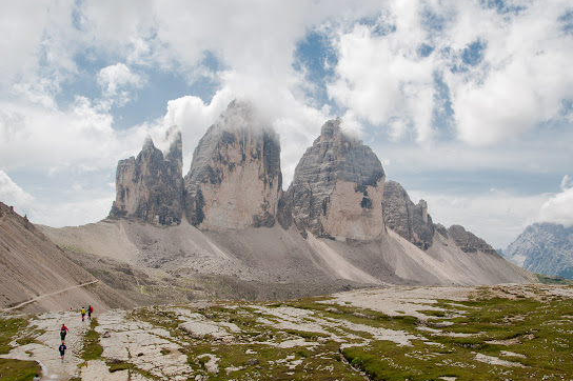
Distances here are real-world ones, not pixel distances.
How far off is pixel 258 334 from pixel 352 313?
23.3 m

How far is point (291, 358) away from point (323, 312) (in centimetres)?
3548

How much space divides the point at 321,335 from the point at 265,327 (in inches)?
372

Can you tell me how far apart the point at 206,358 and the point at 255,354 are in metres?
4.54

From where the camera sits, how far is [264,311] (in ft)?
241

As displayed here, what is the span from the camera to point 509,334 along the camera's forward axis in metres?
43.6

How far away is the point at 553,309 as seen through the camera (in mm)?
55059

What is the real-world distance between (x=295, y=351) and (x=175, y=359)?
11.3 metres

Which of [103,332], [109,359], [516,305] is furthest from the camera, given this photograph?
[516,305]

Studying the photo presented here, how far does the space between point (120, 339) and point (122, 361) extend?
35.3ft

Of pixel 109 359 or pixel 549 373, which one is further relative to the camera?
pixel 109 359

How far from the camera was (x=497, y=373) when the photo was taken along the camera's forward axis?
29.4 meters

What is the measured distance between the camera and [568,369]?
29.2m

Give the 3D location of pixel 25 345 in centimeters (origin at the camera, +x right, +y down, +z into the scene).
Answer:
(-2839, 1695, 4334)

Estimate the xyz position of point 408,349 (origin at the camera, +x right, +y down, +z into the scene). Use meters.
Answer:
(11.13, 14.70, 38.03)

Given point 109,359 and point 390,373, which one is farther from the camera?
point 109,359

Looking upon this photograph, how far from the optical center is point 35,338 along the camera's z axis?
156ft

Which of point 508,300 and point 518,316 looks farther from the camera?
point 508,300

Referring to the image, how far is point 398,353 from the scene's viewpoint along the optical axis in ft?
120

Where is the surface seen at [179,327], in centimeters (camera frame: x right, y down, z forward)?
(-1455, 1872, 5497)

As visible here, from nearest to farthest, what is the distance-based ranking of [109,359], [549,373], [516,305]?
[549,373] → [109,359] → [516,305]

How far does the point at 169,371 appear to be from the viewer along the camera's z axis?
33.9 metres

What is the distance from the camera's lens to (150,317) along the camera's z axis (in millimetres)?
66243
